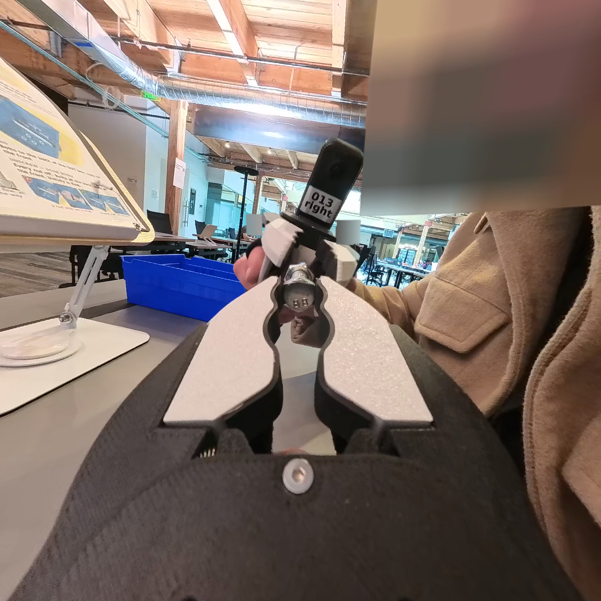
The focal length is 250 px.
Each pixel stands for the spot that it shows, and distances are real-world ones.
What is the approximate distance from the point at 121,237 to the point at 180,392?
38.0 cm

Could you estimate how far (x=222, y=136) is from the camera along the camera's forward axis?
4.257 meters

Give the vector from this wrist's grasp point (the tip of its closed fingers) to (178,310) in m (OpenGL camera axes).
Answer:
(-0.260, -0.032, -0.396)

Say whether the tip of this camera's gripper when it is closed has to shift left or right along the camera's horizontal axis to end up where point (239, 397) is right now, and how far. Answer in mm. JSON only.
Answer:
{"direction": "left", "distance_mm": 16}

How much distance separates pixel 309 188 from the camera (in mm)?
269

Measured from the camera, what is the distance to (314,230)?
250 millimetres

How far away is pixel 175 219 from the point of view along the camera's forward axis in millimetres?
4354

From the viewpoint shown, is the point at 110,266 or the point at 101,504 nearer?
the point at 101,504

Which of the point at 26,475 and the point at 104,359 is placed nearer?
the point at 26,475

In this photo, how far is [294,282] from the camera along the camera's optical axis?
0.124 metres

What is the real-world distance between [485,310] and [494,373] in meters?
0.060

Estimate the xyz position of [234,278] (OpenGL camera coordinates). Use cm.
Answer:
(-18.2, 6.1, -70.1)

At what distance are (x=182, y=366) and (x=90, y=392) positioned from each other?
0.290 metres

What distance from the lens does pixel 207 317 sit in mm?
529

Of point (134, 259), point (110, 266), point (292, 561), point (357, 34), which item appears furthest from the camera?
point (357, 34)

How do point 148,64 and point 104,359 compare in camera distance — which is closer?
point 104,359

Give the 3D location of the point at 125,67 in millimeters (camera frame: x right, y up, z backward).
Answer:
(-2217, 2959, -3197)

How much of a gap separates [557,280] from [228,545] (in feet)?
0.865

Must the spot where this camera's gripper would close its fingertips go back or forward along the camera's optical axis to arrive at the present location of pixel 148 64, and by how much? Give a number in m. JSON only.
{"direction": "forward", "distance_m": 3.690}

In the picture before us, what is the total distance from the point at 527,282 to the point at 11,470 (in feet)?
1.370

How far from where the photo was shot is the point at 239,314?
99 millimetres

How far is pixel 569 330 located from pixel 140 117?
6.907 metres

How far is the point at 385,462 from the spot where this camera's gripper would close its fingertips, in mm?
103

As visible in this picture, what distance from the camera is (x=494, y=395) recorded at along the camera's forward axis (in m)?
0.208

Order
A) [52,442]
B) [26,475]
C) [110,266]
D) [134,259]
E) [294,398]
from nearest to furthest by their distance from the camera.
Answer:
[26,475], [52,442], [294,398], [134,259], [110,266]

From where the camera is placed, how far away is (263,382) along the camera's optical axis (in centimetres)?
7.2

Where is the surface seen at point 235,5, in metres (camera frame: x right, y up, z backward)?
(-0.708, 3.228, -2.762)
